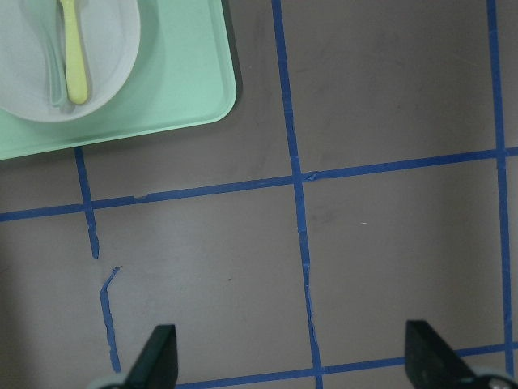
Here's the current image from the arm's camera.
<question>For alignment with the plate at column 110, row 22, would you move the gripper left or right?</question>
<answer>left</answer>
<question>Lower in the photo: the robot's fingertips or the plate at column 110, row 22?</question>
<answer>the robot's fingertips</answer>
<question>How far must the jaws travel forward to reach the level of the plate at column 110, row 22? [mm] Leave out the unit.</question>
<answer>268</answer>
